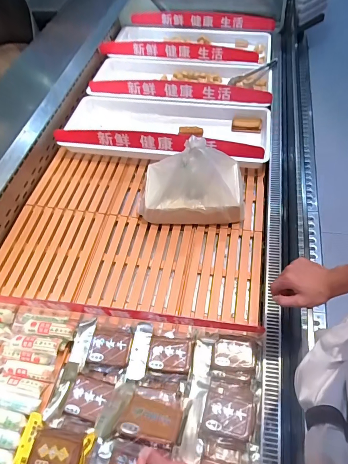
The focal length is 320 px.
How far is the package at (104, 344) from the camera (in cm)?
76.5
